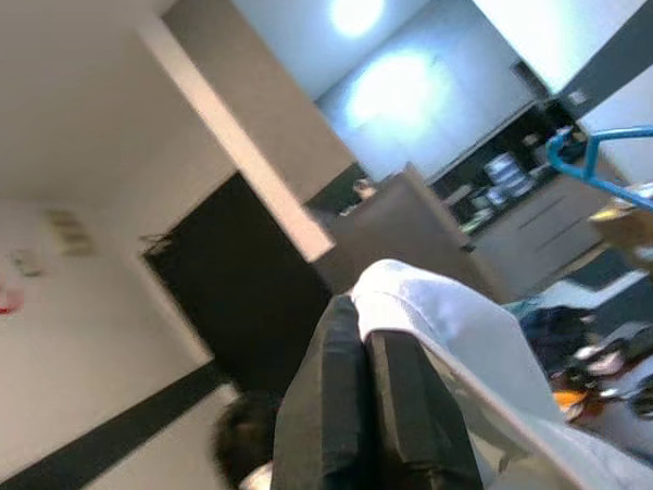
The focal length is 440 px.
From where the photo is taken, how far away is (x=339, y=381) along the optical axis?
72mm

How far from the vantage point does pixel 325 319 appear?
0.095m

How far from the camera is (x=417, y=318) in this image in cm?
11.2

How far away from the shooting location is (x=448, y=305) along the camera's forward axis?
0.121 metres

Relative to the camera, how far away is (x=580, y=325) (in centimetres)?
111.2

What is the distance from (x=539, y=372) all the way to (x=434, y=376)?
2.44 inches

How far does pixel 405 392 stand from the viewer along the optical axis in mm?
70

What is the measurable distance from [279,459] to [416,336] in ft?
0.107

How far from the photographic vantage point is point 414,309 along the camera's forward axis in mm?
115

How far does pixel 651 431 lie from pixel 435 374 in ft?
1.908

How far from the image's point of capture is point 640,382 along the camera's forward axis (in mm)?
599

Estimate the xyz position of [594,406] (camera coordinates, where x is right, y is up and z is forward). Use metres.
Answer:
(0.374, -0.226, 0.615)

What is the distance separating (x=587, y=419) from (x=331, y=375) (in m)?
0.665

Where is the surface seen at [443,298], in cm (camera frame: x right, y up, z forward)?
(3.2, -1.5, 12.3)

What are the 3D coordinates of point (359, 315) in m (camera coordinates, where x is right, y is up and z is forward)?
(0.007, -0.015, 0.094)

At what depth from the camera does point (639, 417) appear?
1.761ft
